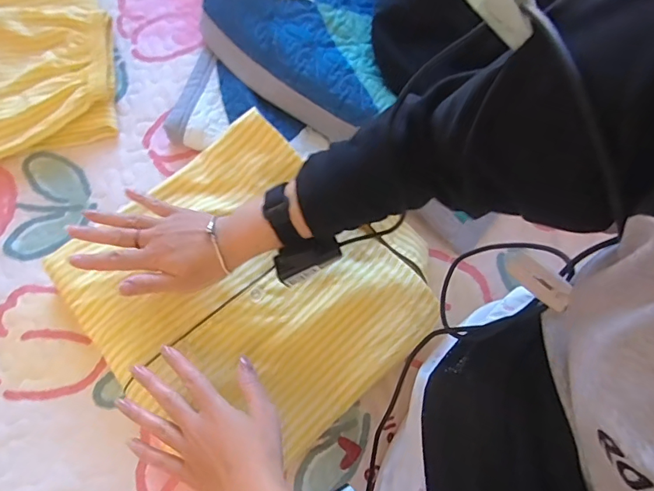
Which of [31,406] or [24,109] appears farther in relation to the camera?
[24,109]

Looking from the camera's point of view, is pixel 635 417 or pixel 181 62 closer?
pixel 635 417

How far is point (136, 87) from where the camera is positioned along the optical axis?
0.617m

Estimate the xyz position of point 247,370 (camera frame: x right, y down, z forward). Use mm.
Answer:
(-73, 114, 427)

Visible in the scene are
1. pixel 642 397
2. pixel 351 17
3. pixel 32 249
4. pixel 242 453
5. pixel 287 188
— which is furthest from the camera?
pixel 351 17

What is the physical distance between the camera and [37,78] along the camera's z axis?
1.893ft

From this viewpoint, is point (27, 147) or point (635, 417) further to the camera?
point (27, 147)

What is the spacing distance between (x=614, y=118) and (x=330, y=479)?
1.407 feet

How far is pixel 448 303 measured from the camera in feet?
1.802

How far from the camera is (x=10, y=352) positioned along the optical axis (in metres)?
0.497

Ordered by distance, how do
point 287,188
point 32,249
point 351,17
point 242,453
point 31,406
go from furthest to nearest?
point 351,17
point 32,249
point 31,406
point 287,188
point 242,453

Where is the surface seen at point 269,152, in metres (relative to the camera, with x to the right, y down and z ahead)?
(-0.067, -0.107, 0.538)

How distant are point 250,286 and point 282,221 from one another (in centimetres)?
11.3

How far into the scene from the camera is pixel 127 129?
59.8cm

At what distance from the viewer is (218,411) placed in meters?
0.399

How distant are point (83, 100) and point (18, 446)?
391 millimetres

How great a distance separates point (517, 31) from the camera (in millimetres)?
244

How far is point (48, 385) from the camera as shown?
488mm

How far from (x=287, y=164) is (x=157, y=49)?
277 millimetres

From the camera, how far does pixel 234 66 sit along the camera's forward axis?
0.589m

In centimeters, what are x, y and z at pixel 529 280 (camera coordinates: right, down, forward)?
(16.5, 2.9, 38.0)

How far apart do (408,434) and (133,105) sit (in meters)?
0.516

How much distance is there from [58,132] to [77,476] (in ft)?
1.294
